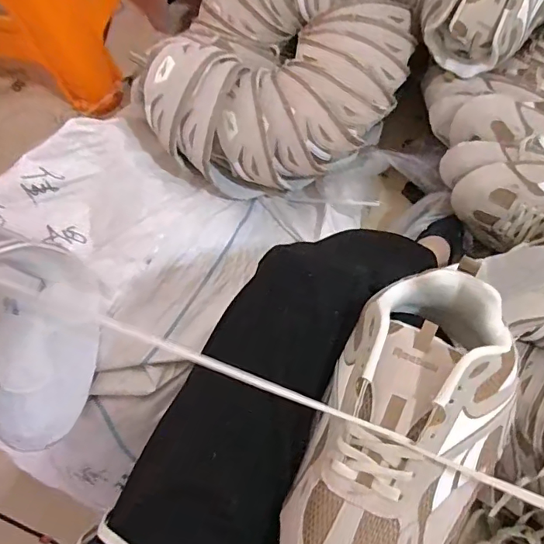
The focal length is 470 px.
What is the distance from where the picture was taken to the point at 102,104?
910mm

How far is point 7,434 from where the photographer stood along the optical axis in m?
0.53

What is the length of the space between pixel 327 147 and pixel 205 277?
0.25 meters

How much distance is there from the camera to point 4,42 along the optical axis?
3.147ft

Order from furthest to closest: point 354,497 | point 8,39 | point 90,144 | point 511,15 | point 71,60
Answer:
1. point 8,39
2. point 71,60
3. point 90,144
4. point 511,15
5. point 354,497

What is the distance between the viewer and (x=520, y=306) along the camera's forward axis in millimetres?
529

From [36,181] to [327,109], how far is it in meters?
0.41

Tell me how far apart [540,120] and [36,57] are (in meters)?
0.91

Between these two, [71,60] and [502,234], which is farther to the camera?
[71,60]

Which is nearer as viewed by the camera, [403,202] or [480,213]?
[480,213]

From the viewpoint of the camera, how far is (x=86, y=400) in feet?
1.96

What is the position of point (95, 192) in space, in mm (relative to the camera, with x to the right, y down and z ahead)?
(-247, -111, 738)

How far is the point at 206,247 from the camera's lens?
707 millimetres

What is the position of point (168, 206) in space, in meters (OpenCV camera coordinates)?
(-0.143, -0.090, 0.726)

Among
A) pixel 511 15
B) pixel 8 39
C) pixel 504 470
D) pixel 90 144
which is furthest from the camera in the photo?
pixel 8 39

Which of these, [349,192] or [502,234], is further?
[349,192]

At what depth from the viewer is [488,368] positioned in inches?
12.03

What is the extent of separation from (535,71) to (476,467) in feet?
2.01

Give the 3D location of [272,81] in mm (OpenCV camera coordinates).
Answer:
(9, -261, 690)

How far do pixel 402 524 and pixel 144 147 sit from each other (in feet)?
2.05

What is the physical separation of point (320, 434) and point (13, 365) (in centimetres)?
40.9

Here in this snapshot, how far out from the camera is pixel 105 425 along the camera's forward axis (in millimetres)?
606

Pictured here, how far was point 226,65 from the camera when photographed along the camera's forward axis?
26.26 inches
